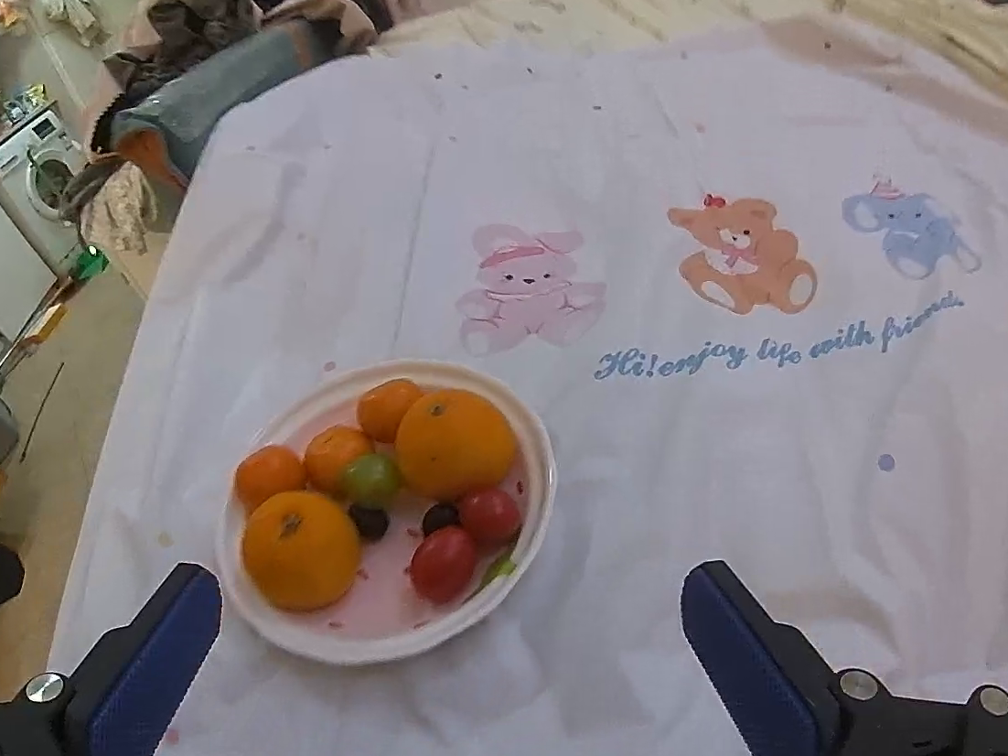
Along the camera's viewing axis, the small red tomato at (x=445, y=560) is 0.267 meters out.
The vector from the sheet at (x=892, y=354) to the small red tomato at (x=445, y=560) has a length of 0.295 meters.
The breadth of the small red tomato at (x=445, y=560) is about 0.030 meters.
